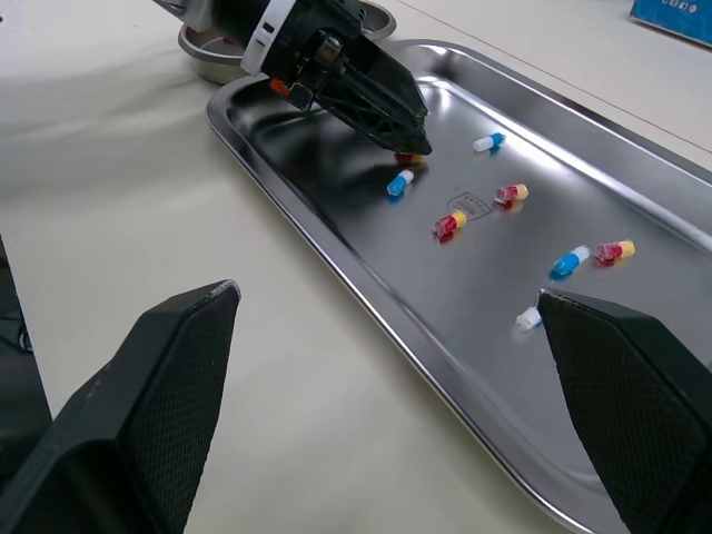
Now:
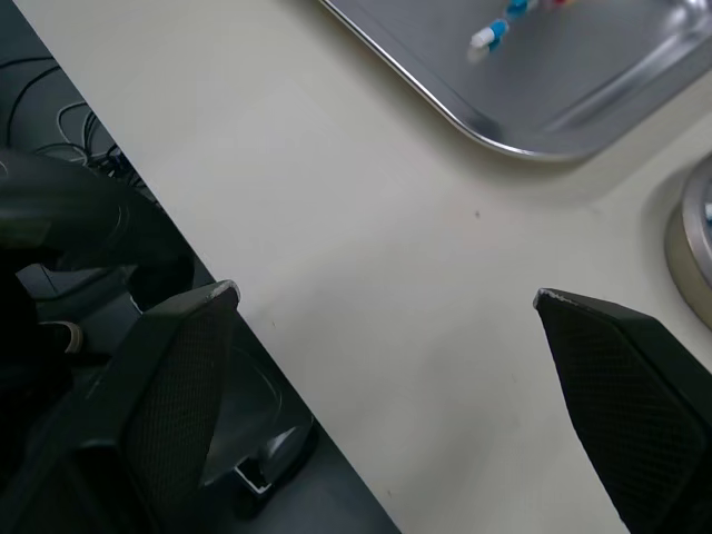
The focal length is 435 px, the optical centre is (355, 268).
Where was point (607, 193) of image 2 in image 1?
out of view
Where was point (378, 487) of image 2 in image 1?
out of view
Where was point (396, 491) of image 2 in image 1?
out of view
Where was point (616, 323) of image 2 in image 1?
on the gripper
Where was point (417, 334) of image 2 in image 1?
out of view
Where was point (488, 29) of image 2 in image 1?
[534, 309]
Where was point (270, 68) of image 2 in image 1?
[276, 346]
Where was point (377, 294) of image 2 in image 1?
out of view
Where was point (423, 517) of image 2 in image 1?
out of view
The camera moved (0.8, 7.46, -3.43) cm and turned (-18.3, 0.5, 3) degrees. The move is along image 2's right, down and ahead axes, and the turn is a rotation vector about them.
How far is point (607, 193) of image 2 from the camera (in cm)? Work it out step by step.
Match in image 1: out of view, so can't triangulate
Depth ≈ 18.3 cm
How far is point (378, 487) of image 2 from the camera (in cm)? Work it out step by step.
Match in image 1: out of view, so can't triangulate
Depth ≈ 14.0 cm
